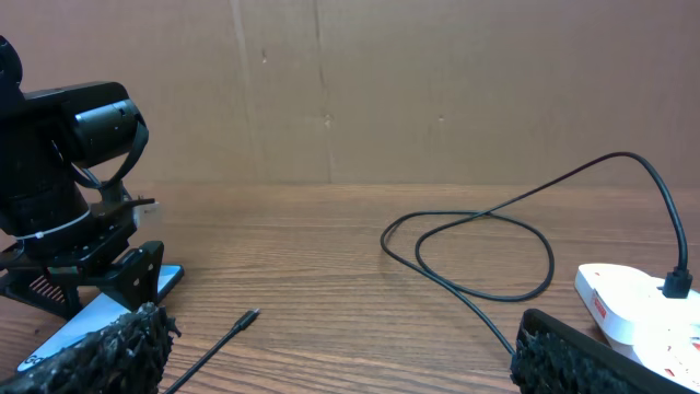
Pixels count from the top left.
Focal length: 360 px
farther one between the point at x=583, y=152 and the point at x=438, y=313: The point at x=583, y=152
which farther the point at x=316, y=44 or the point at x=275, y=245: The point at x=316, y=44
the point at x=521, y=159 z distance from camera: 56.7 cm
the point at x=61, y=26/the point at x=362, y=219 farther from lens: The point at x=61, y=26
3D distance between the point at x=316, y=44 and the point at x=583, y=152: 44.7 cm
